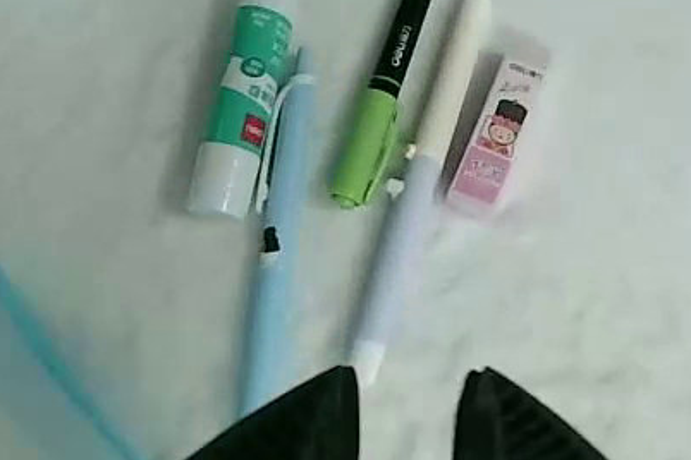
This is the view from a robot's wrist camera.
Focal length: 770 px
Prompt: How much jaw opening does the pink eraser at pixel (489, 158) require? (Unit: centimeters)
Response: 1.7

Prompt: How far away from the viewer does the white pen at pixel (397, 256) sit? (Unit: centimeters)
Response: 28.8

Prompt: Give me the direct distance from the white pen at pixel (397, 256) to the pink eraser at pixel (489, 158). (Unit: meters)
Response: 0.051

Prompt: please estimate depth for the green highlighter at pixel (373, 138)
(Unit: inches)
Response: 11.5

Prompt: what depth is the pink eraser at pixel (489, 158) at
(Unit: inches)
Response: 11.6

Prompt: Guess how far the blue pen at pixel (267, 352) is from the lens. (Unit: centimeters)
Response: 28.2

